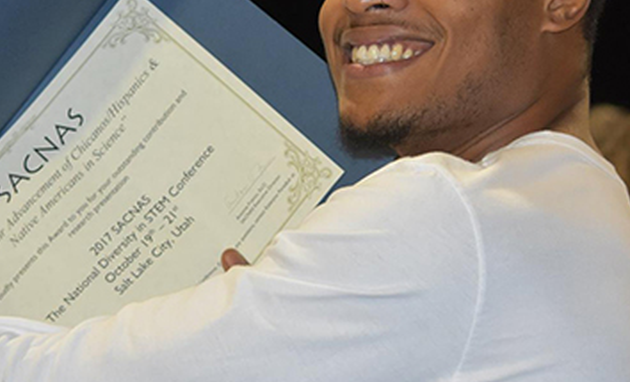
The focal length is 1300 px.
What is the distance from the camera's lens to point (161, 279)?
136 cm

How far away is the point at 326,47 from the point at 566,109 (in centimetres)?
25

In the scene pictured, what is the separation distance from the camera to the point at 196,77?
4.57 ft

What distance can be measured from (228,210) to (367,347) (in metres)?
0.43

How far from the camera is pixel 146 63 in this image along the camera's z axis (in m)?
1.40

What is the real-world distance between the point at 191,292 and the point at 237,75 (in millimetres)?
424

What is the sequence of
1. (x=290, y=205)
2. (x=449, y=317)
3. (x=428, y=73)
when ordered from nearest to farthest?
(x=449, y=317)
(x=428, y=73)
(x=290, y=205)

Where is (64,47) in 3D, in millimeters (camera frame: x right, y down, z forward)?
(-273, -157, 1415)

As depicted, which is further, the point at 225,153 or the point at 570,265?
the point at 225,153

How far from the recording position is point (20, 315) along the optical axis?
136 cm

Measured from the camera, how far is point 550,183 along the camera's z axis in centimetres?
107

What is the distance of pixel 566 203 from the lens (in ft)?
3.47

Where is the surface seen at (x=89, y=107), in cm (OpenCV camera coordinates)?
(-24, -9, 139)

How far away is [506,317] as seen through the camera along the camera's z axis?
3.26 feet

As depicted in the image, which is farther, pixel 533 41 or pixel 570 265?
pixel 533 41

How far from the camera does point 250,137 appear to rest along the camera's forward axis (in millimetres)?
1393

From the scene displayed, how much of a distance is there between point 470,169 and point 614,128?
1863mm

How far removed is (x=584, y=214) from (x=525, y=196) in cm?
6

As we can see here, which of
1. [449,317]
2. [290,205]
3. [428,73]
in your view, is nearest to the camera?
[449,317]

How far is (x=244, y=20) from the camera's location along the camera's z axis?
1.40m

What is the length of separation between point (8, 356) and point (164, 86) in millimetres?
439

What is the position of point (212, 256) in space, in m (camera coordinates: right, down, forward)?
(-0.11, 0.07, 1.37)
